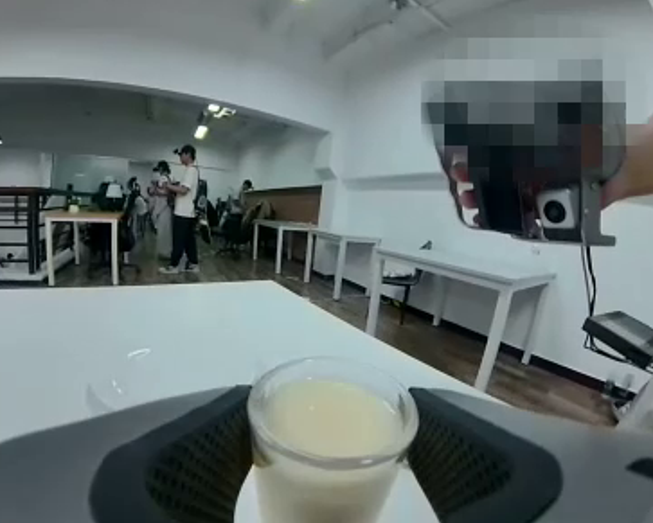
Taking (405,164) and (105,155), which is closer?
(405,164)

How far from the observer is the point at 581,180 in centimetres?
14.4

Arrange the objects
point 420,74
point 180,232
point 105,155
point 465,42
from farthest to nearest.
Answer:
point 105,155 > point 180,232 > point 420,74 > point 465,42

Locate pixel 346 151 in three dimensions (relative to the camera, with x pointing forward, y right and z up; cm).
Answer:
(364.2, 27.2, 153.7)

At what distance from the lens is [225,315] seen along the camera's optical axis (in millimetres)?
424

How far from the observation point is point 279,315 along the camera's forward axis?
1.477 ft

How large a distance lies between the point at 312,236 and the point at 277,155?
2497 mm

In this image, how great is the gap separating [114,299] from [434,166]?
2757mm

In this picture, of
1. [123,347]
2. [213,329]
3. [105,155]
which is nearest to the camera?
[123,347]

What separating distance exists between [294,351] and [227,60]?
3.605 metres

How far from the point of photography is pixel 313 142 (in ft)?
14.277

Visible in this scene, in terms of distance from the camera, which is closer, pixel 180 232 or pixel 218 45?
pixel 218 45

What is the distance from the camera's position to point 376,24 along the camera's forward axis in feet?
7.747

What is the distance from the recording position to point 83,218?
2154 mm

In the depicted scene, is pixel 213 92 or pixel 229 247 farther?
pixel 229 247

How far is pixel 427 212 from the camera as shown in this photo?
269.1 centimetres

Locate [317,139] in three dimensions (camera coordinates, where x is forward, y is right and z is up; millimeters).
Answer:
(4027, -145, 1907)

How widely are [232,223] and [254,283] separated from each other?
4925 millimetres

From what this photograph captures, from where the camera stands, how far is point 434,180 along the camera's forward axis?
2610 millimetres

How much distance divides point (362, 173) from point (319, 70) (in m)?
1.604

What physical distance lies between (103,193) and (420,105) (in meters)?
3.839

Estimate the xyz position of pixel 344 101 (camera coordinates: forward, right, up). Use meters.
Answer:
(3.601, 0.251, 2.319)

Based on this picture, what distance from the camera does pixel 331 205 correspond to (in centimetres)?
390.8
